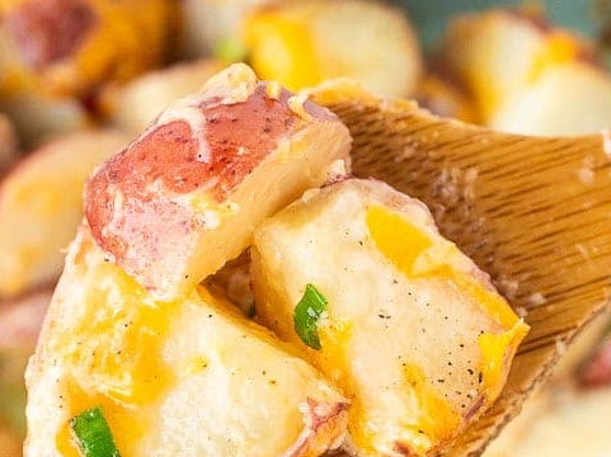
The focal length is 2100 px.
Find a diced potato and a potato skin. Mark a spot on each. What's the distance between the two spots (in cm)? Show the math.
Diced potato: pixel (168, 399), depth ~ 26.8 cm
Potato skin: pixel (210, 177), depth ~ 26.1 cm
Offset across the image ~ 2.9 cm
Depth offset = 26.8 - 26.1 = 0.7 cm
Total distance = sqrt(offset across the image**2 + depth offset**2) = sqrt(2.9**2 + 0.7**2) = 3.0 cm
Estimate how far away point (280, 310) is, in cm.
27.7
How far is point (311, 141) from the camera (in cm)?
26.8
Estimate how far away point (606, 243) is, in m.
0.30
